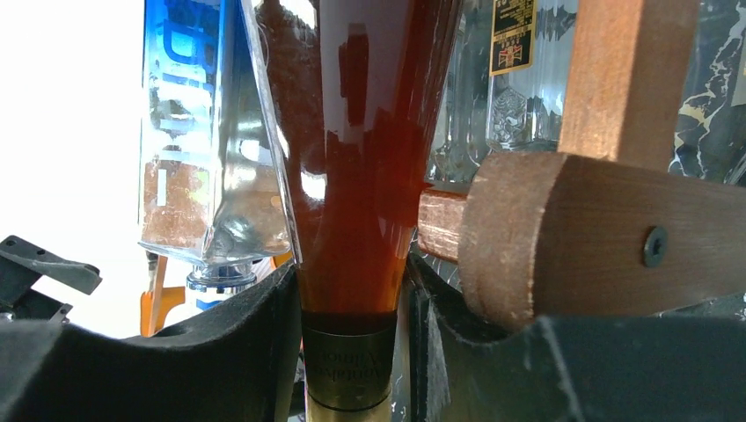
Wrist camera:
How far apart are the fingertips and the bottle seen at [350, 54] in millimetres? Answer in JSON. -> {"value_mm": 90}
